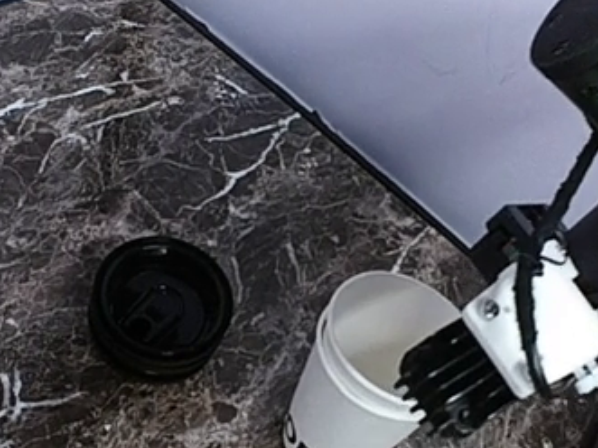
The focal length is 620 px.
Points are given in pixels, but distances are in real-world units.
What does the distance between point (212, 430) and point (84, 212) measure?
194mm

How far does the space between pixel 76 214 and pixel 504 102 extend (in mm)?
400

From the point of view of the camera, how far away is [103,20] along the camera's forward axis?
2.029 feet

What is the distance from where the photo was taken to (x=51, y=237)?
433 millimetres

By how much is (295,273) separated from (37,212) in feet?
0.68

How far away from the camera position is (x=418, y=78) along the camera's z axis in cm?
61.5

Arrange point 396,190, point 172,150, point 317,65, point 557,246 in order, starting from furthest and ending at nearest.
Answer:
point 317,65, point 396,190, point 172,150, point 557,246

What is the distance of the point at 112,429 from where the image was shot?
14.26 inches

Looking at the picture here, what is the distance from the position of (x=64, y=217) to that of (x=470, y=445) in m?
0.36

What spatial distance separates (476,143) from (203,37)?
31.5 cm

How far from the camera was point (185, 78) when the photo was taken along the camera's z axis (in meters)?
0.60

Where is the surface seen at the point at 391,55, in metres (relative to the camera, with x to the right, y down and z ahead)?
(0.094, -0.175, 0.622)

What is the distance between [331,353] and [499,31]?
378mm

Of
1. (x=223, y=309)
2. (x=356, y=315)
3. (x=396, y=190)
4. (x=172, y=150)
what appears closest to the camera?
(x=356, y=315)

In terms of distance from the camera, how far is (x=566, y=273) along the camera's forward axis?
0.22 meters

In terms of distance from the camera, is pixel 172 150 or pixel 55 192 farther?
pixel 172 150

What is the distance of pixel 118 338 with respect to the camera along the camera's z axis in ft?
1.16

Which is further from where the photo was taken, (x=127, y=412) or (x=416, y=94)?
(x=416, y=94)

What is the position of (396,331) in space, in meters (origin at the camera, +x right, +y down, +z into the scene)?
(0.058, 0.064, 0.362)

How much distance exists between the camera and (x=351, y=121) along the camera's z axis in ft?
2.26

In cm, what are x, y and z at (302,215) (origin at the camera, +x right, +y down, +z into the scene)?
(0.3, -0.7, 53.8)

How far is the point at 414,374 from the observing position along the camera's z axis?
0.647 ft

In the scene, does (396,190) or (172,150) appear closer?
(172,150)
